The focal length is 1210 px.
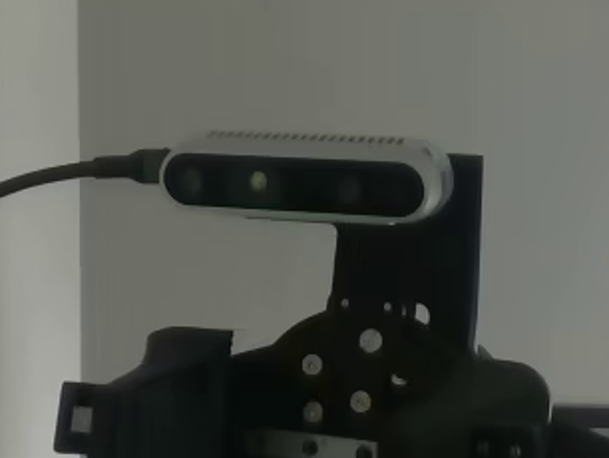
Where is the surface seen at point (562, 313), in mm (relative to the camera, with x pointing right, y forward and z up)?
(213, 997, -70)

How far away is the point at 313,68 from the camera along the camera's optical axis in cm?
97.1

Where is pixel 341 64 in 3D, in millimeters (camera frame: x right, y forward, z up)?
(30, 971, 132)

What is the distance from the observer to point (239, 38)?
0.97 m

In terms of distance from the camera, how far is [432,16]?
96.8 centimetres

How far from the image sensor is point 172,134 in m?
0.97

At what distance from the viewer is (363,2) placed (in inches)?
38.03

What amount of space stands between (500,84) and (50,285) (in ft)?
1.34

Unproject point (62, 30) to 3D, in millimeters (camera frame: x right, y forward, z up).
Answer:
(-161, 815, 132)

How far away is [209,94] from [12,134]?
288 mm

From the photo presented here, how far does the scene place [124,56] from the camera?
37.97 inches

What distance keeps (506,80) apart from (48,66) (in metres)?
0.38

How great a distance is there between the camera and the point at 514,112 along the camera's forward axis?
978mm

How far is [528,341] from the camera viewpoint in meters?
1.00

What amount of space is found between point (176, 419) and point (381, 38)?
63.7cm

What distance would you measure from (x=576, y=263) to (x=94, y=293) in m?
0.39

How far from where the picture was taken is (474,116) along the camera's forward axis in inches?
38.48

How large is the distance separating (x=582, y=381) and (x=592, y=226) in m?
0.13
